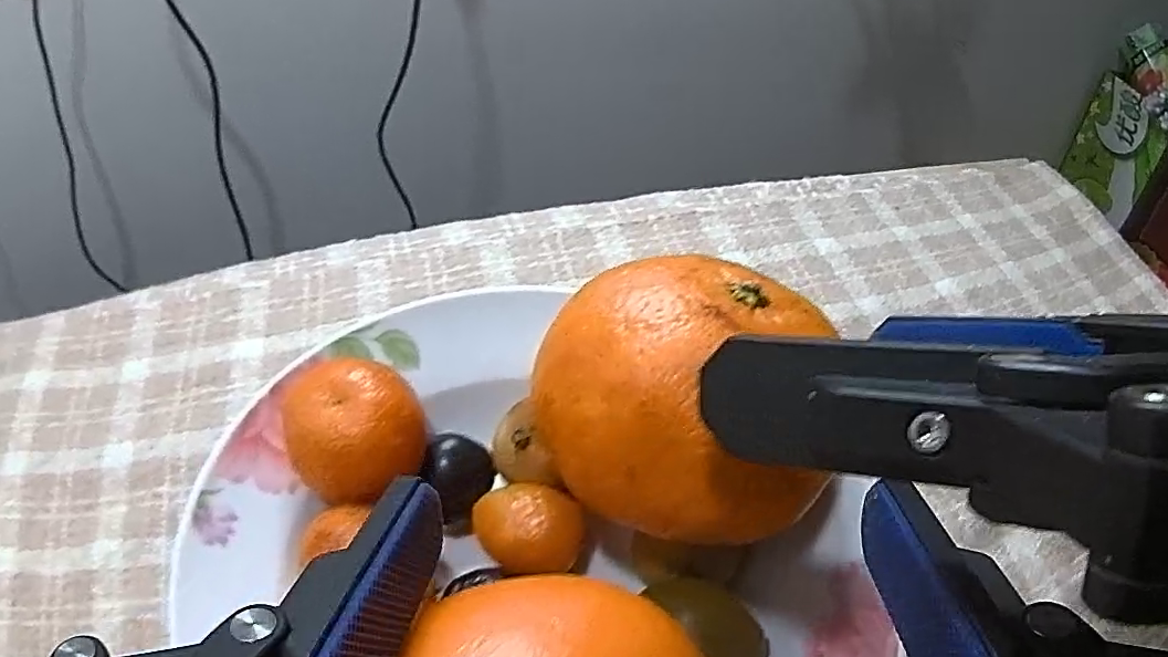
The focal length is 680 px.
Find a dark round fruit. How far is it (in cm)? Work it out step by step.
Location: (459, 466)
Edges: (439, 435), (475, 501)
Span in the image = √((475 - 439)² + (501 - 435)²) = 75 px
True span ≈ 1.9 cm
Distance from the camera = focal length × true span / span in the image = 680 × 1.9 / 75 = 17.2 cm
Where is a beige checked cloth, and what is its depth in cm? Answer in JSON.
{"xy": [79, 446], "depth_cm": 16.8}
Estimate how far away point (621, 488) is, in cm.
13.0
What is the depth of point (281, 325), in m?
0.222
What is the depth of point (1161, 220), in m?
0.629
